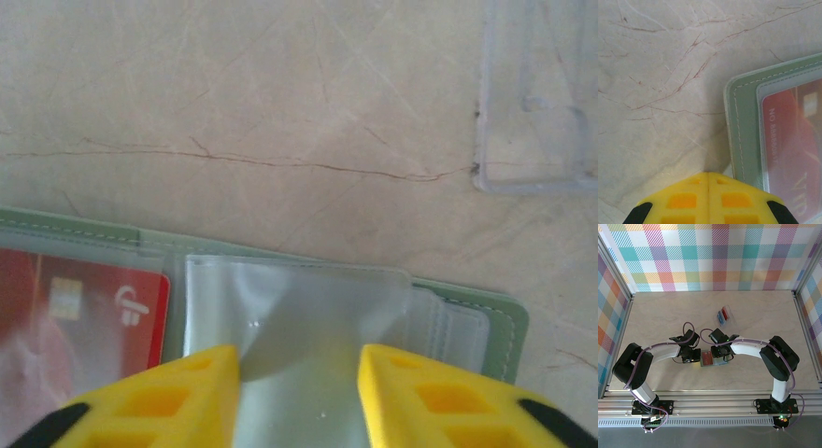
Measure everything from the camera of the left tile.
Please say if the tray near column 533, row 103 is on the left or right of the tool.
right
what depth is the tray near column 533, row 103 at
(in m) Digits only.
0.088
